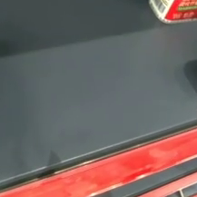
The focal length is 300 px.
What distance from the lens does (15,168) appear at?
0.872 feet

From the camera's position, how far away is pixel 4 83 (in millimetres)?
316

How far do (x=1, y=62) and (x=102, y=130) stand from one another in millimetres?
136

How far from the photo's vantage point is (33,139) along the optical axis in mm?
287

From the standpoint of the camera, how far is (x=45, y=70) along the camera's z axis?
336mm

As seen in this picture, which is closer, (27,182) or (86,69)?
(27,182)

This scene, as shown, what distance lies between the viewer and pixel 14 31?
14.19 inches

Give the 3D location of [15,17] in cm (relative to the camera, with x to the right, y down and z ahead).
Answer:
(-10.4, -10.1, 37.4)

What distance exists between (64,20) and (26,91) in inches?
4.75

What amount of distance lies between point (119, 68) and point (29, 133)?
0.135 metres

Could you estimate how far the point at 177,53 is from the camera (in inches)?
15.55

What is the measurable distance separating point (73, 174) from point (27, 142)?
0.054 metres

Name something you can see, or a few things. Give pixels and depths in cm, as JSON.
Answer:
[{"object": "red lip", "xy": [139, 166], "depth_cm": 31.1}]

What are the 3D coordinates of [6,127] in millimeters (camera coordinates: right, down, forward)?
(-90, 29, 287)

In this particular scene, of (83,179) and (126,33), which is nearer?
(83,179)

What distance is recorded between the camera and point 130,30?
1.314ft

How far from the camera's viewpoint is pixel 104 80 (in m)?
0.346
